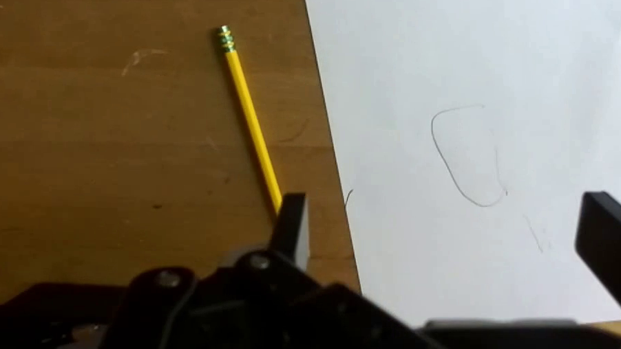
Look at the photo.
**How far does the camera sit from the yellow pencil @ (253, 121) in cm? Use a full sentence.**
The range from the camera to the yellow pencil @ (253, 121) is 31.4 cm.

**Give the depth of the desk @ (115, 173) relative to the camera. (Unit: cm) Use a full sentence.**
In this image, the depth of the desk @ (115, 173) is roughly 34.2 cm.

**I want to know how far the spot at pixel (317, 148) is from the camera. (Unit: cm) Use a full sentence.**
From the viewpoint of this photo, the spot at pixel (317, 148) is 31.9 cm away.

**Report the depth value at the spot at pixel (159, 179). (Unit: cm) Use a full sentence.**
The estimated depth of the spot at pixel (159, 179) from the camera is 34.1 cm.

